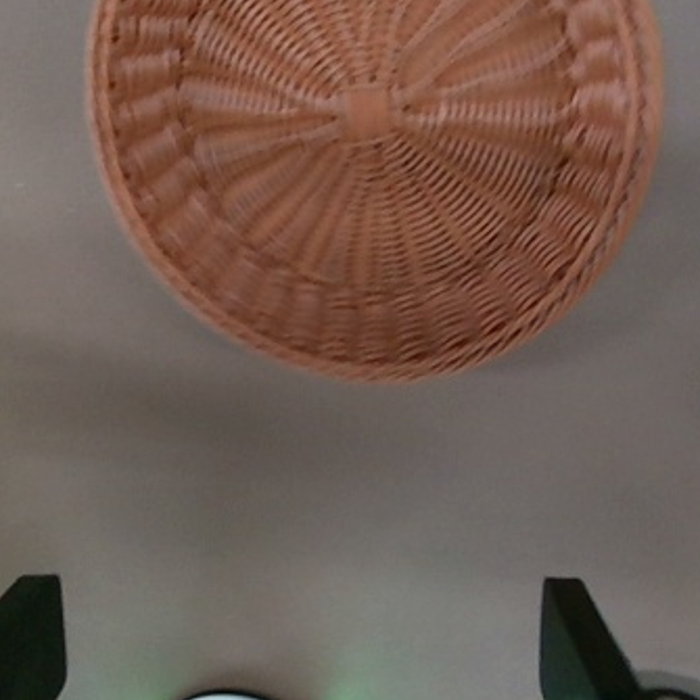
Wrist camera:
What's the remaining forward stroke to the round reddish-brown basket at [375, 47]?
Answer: 11.8 inches
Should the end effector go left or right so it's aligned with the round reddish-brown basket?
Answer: right
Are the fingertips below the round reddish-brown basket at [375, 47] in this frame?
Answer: yes
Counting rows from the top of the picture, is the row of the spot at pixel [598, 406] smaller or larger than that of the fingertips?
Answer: smaller
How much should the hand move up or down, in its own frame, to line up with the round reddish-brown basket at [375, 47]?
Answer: up 6.1 inches
